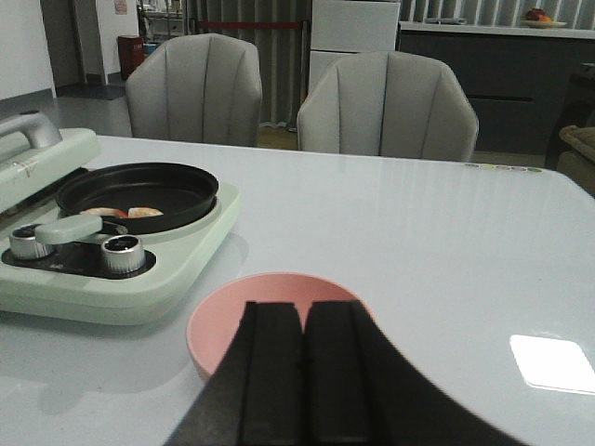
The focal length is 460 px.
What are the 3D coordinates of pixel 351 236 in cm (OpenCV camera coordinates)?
(7.4, 3.1, 58.8)

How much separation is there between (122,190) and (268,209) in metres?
0.20

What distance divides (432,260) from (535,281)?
0.11 m

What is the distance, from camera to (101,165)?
2.605ft

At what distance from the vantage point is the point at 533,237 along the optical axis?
1.973 feet

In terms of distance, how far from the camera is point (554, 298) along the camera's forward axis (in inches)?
18.65

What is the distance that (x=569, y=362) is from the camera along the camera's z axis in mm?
386

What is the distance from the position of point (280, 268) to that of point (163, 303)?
16.1 centimetres

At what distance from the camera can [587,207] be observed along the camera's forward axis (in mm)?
701

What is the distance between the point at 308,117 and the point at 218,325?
37.10 inches

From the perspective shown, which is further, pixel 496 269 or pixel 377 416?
pixel 496 269

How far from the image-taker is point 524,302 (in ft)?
1.53

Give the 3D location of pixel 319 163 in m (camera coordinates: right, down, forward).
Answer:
(0.046, -0.092, 0.856)

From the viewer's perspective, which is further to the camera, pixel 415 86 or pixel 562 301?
pixel 415 86

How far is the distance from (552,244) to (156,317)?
487mm

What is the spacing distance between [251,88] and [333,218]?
96.6 cm

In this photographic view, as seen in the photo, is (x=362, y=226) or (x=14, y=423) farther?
(x=362, y=226)

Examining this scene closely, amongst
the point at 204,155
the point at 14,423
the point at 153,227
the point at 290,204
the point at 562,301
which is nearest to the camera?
the point at 14,423

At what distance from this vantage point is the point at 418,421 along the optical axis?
7.0 cm

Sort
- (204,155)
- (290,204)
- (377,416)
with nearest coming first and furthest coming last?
(377,416)
(290,204)
(204,155)

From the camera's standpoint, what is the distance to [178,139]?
1.67 metres

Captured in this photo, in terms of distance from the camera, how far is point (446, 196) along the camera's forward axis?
2.371ft

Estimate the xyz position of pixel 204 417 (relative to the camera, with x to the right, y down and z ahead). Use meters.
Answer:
(-0.014, 0.033, 0.073)
